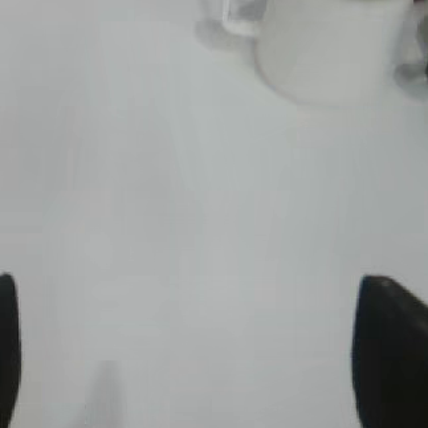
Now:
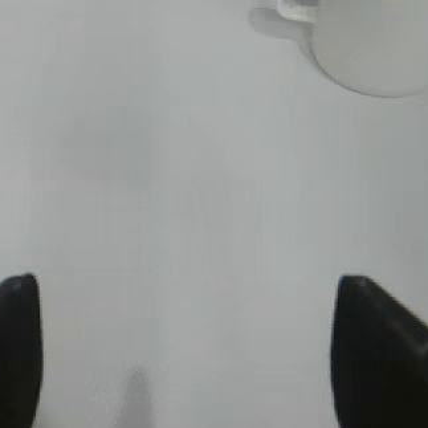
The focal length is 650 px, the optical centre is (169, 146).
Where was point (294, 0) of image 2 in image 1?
[239, 13]
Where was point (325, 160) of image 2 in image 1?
[273, 176]
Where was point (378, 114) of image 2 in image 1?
[322, 128]
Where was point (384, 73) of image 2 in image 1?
[327, 88]
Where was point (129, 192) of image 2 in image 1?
[83, 216]
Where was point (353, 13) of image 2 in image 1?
[296, 32]
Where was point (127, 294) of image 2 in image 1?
[85, 322]
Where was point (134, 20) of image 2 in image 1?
[81, 35]
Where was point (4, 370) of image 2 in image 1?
on the gripper
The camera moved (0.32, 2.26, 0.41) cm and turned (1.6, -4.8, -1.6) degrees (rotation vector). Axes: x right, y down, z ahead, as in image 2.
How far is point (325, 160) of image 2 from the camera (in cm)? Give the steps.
Same point in image 1: (273, 176)
Lens distortion: small
Without the rotation = (273, 176) rotated by (-1.6, 4.8, 1.6) degrees = (329, 199)
Disparity in y = 199 - 160 = 39 px
Pixels from centre = 199 - 146 = 53 px
Depth = (focal length * move down - pixels from centre * move ahead) / disparity = (650 * 2.26 - 53 * 0.41) / 39 = (1469 - 21.73) / 39 = 1447.27 / 39 = 37.1 cm
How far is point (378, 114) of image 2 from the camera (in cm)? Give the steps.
Same point in image 1: (322, 128)
Lens distortion: small
Without the rotation = (322, 128) rotated by (-1.6, 4.8, 1.6) degrees = (381, 151)
Disparity in y = 151 - 114 = 37 px
Pixels from centre = 151 - 146 = 5 px
Depth = (focal length * move down - pixels from centre * move ahead) / disparity = (650 * 2.26 - 5 * 0.41) / 37 = (1469 - 2.05) / 37 = 1466.95 / 37 = 39.6 cm
